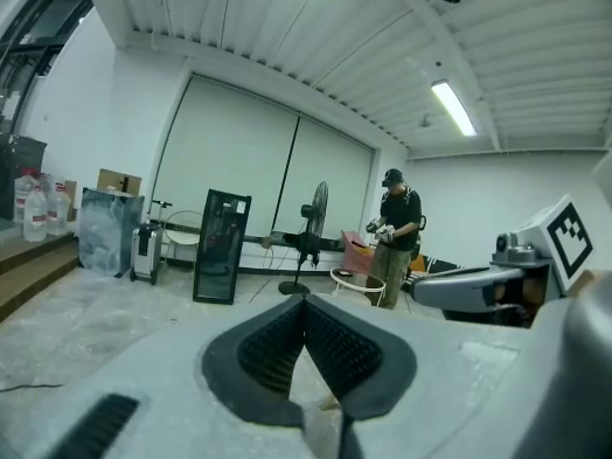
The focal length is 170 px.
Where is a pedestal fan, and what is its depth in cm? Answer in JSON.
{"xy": [311, 228], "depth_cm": 232.7}
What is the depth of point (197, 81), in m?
2.078
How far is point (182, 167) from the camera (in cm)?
213.9
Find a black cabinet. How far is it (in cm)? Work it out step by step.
Position in the image: (221, 245)
Edge pixels: (198, 244), (241, 252)
Apparent span = √((241 - 198)² + (252 - 244)²) = 44 px
True span ≈ 39.7 cm
Depth = focal length × true span / apparent span = 170 × 39.7 / 44 = 153.4 cm
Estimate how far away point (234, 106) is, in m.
2.375
